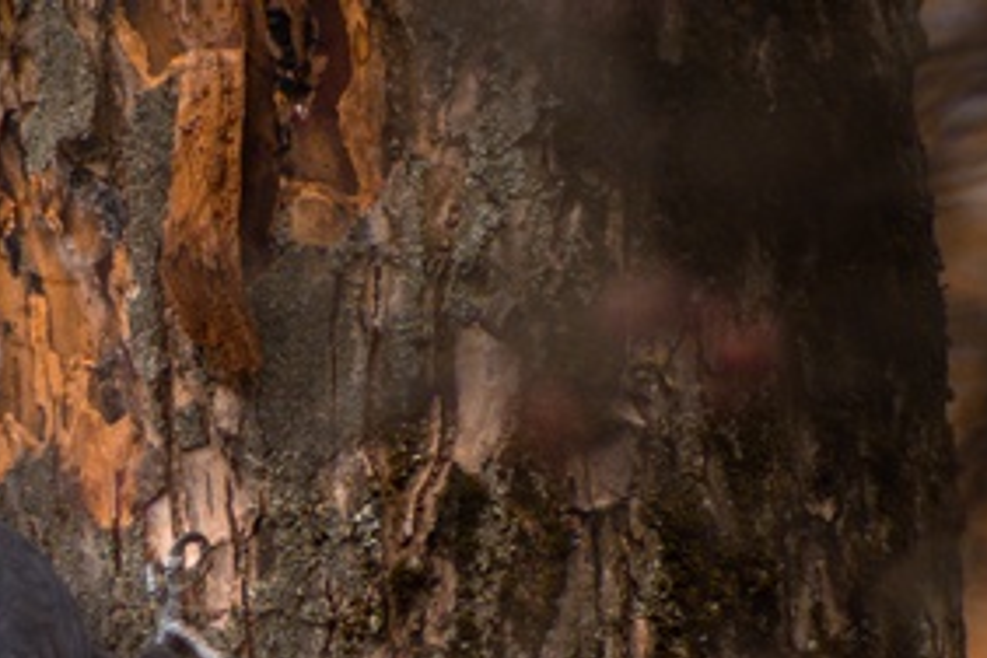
Operator: What's the depth of the peeling bark strip at [208, 215] in this frame? Round it.
Robot: 1.3 m.
